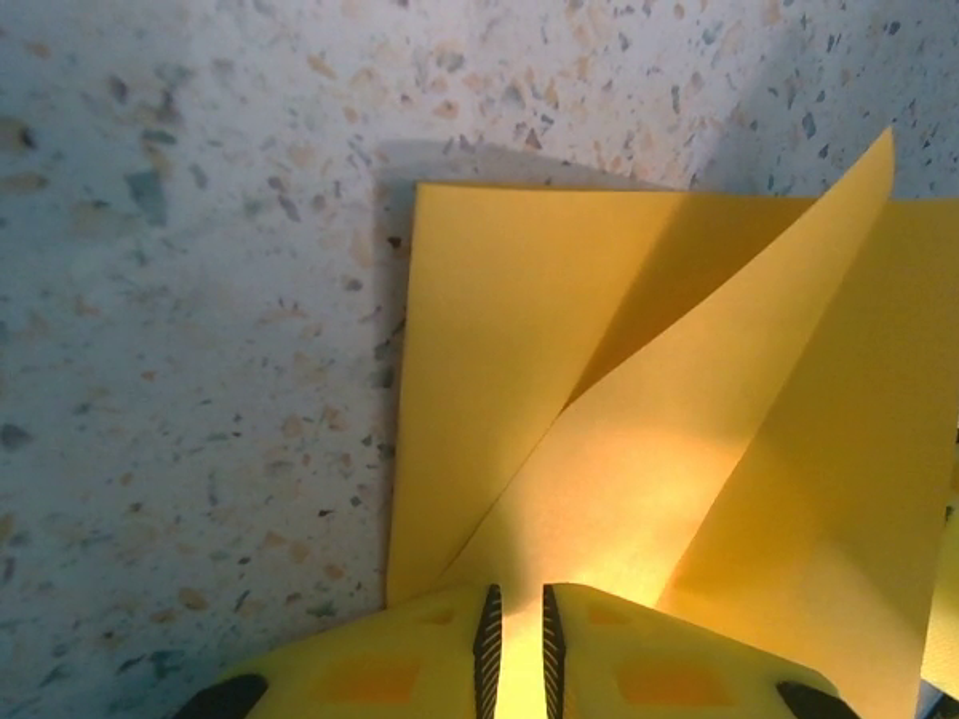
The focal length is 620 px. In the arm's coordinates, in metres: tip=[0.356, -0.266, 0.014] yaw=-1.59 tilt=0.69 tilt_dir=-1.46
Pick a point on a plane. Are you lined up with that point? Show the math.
Plane: pixel (640, 480)
Where the gripper would land if it went straight down: (511, 603)
Offset right in the image ≈ 0.023 m
Offset up in the image ≈ 0.015 m
Image right, in the arm's axes = (cos(yaw), sin(yaw)) = (cos(-1.59), sin(-1.59)) = (-0.019, -1.000)
Image up, in the arm's axes = (-sin(yaw), cos(yaw)) = (1.000, -0.019)
Move = offset right * image right + offset up * image up = 0.023 * (-0.019, -1.000) + 0.015 * (1.000, -0.019) = (0.015, -0.023) m
New position = tip + move = (0.356, -0.266) + (0.015, -0.023) = (0.371, -0.289) m
Distance to move = sqrt(0.015^2 + (-0.023)^2) = 0.027 m
Lined up (within 0.02 m)? 0.027 >= 0.02, so no
